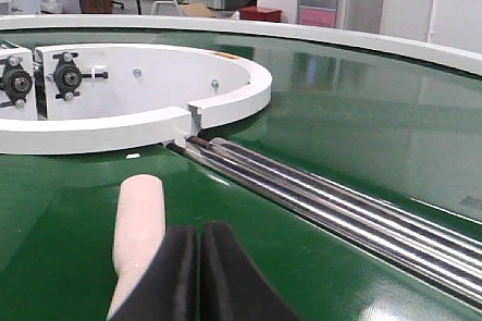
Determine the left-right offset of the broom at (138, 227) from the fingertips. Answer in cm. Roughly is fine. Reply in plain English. Lining my fingers up with the broom at (138, 227) takes a sideways move of 4 centimetres left.
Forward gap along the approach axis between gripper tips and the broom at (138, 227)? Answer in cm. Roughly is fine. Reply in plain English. Ignoring sideways offset, the broom at (138, 227) is ahead of the fingertips along the gripper's axis by 24 centimetres.
